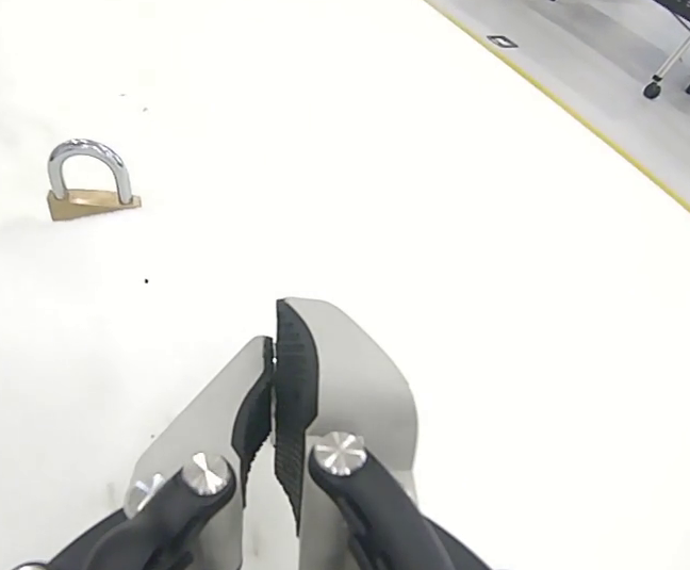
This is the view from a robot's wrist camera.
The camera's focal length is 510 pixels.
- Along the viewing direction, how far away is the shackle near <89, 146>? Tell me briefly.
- 22.4 centimetres from the camera.
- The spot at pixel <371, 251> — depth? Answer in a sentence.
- It's roughly 30.4 centimetres from the lens.
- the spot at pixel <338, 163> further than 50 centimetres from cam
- no
